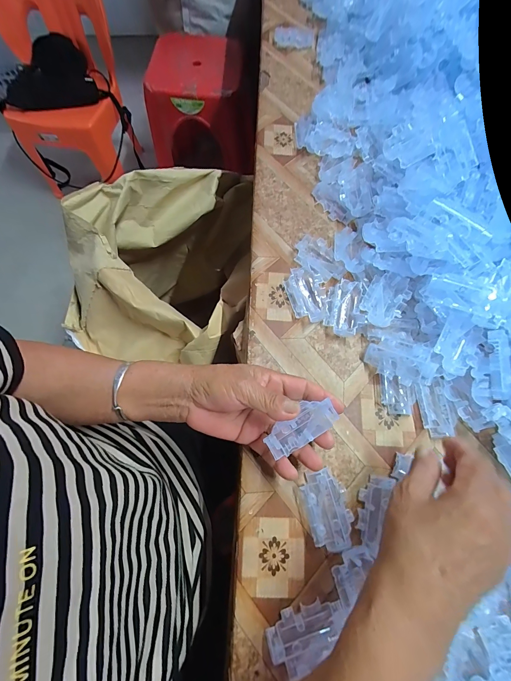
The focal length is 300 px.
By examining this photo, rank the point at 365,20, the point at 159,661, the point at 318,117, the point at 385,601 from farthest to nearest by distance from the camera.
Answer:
the point at 365,20
the point at 318,117
the point at 159,661
the point at 385,601

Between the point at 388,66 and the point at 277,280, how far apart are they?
40.5 centimetres

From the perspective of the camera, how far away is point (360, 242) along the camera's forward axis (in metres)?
0.386

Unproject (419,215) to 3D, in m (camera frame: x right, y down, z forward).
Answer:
(0.188, -0.143, 0.338)

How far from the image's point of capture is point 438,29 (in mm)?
425

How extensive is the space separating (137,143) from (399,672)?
1.794 metres

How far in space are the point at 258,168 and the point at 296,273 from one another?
0.620 feet

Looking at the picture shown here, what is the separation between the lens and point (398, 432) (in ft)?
1.029

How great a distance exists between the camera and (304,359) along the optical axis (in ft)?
1.097

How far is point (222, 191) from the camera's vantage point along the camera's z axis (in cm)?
70.1

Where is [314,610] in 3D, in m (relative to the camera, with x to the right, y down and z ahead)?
(0.051, 0.233, 0.256)

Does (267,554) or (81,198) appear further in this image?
(81,198)

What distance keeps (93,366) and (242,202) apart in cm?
55.7

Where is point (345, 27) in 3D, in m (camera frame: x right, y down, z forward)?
(0.158, -0.546, 0.518)

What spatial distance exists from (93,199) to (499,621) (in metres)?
0.786

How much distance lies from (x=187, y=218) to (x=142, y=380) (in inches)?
19.54

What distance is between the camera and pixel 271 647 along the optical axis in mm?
247

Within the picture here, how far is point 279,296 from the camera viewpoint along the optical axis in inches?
14.05

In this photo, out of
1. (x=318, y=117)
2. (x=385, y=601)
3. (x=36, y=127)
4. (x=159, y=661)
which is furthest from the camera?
(x=36, y=127)

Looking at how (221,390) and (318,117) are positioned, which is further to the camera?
(318,117)

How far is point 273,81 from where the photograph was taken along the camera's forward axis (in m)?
0.519

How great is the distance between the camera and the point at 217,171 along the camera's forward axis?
66.4 cm

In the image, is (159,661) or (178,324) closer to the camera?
(159,661)
